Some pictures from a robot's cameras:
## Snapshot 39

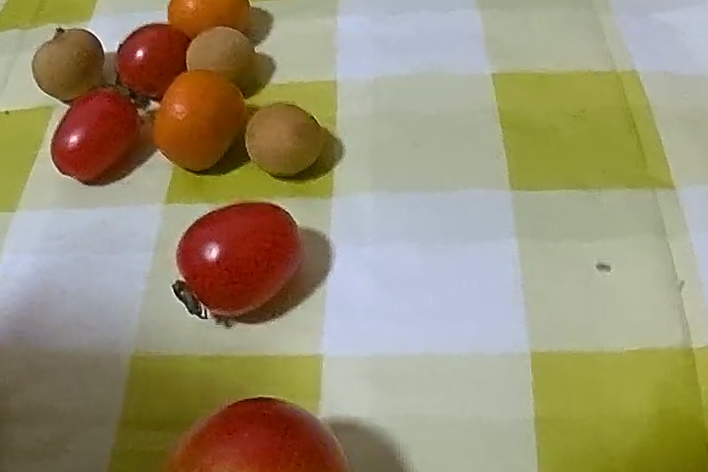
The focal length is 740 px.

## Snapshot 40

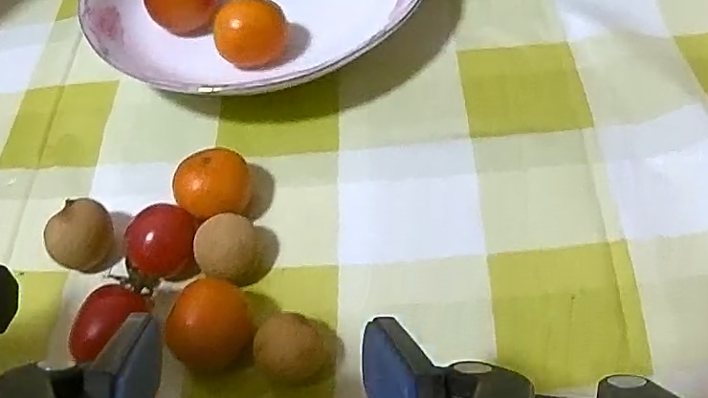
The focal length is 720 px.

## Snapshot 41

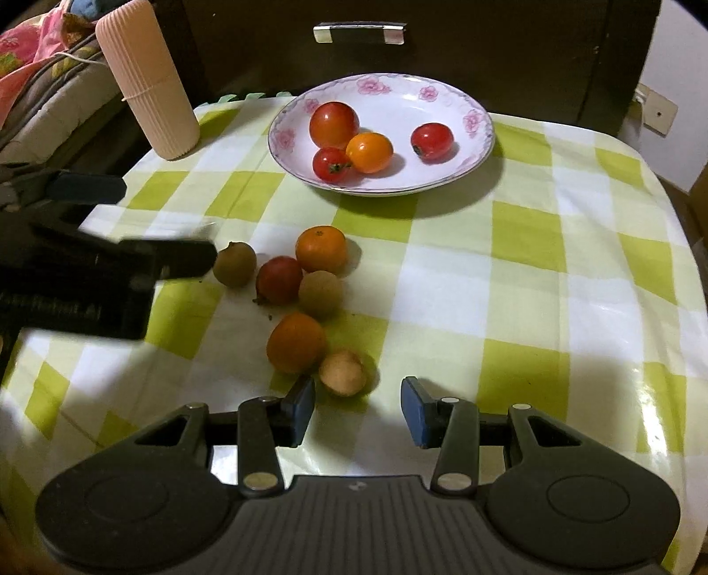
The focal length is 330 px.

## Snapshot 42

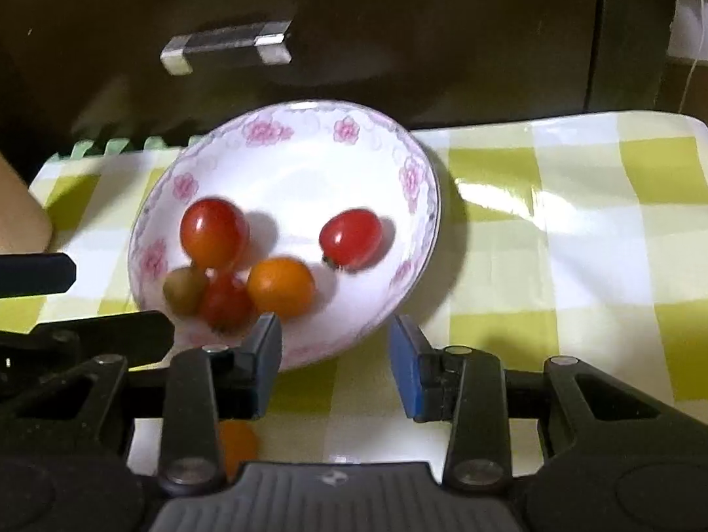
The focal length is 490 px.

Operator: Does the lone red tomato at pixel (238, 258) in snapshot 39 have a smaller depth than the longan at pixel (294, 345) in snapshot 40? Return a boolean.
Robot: true
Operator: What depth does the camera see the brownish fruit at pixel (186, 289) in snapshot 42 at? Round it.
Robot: 25 cm
